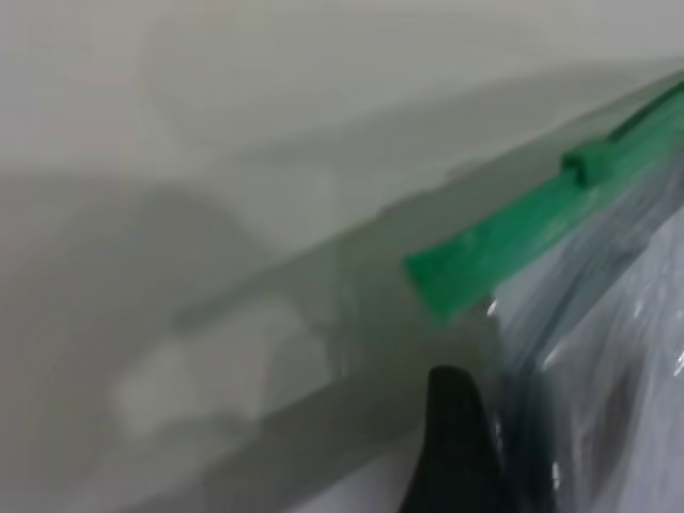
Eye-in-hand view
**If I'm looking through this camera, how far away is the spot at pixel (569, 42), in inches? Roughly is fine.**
Roughly 6 in from the viewpoint.

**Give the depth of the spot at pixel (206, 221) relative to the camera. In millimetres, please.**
About 105 mm.

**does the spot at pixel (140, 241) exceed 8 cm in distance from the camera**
yes

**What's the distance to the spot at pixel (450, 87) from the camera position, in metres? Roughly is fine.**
0.13 m, roughly.

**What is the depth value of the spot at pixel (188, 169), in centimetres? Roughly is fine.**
The spot at pixel (188, 169) sits about 10 cm away.

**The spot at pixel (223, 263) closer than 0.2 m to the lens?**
yes

